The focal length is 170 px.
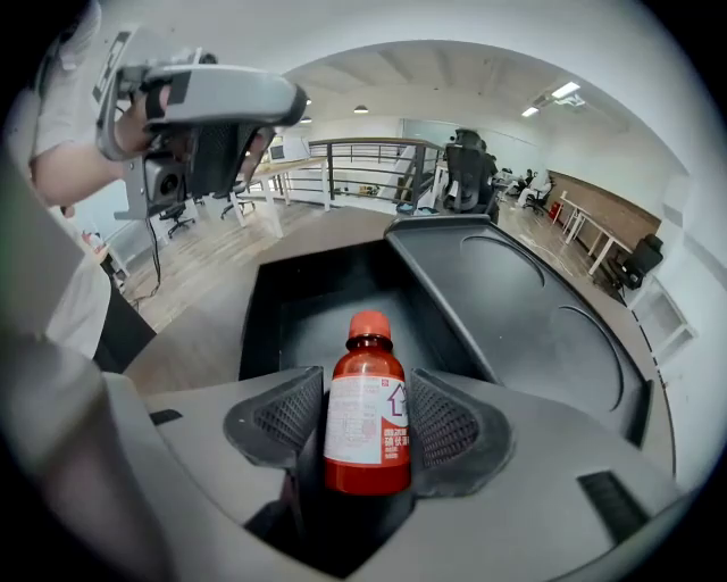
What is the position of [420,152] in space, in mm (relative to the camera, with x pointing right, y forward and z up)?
(677, 1722, 1594)

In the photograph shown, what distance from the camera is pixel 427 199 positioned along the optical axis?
2.73 m

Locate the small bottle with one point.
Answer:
[367,401]

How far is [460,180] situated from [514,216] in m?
2.63

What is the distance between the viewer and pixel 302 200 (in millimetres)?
3319

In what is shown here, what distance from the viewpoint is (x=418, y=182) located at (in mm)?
2018

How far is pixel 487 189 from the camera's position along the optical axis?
1.52 m

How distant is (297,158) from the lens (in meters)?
2.22

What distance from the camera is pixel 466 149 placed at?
52.73 inches

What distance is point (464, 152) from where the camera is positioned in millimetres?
1374

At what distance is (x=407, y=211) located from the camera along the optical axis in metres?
2.00

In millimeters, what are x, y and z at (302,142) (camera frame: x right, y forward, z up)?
(-951, 2123, 2198)

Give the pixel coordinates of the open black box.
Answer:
(264, 298)
